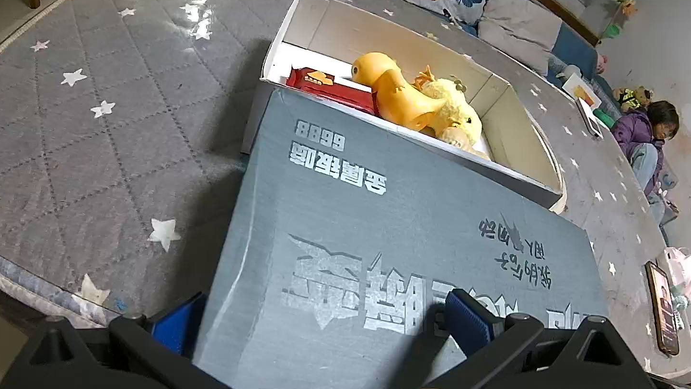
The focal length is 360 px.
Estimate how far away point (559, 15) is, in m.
2.046
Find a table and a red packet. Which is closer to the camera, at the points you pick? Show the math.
Table: at (80, 101), depth ≈ 23.2 cm
Red packet: at (334, 89), depth ≈ 29.5 cm
Compare the depths: 23.2 < 29.5
Answer: table
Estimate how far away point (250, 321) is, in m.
0.113
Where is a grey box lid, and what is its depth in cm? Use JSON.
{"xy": [397, 245], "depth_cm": 15.5}
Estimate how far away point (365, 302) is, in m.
0.135
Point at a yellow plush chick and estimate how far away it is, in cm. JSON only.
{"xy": [456, 111], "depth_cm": 32.0}
